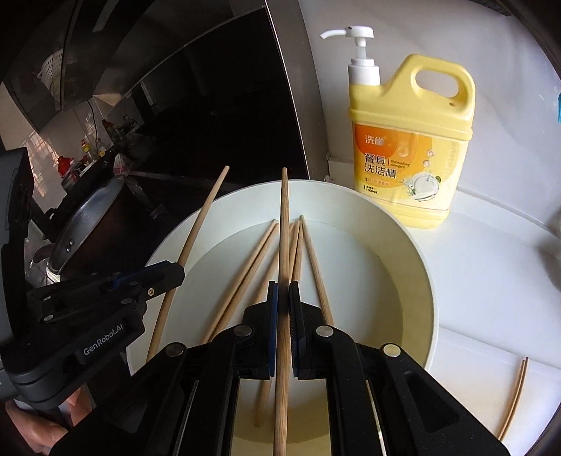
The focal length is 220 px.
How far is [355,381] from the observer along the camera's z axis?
0.171 feet

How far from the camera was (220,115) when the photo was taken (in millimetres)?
283

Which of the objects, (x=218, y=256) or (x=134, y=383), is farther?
(x=218, y=256)

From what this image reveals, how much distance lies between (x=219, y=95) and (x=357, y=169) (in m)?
0.219

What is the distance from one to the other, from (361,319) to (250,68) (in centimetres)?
30.3

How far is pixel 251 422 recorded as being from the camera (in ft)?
0.456

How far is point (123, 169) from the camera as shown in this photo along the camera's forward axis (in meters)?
0.760

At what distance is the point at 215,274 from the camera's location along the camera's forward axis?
0.256 metres

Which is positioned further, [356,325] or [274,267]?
[274,267]

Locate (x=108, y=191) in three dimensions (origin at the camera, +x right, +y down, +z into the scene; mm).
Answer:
(-302, -85, 281)

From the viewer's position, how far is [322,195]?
0.240m

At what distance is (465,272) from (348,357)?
9.68 inches

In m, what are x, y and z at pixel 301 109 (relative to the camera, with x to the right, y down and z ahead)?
(0.025, -0.163, 0.236)

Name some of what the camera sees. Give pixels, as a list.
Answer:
- white cutting board [473,368]

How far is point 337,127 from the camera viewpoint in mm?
295

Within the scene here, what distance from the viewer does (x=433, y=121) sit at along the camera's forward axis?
0.465ft

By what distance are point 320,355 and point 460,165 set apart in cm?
23.4
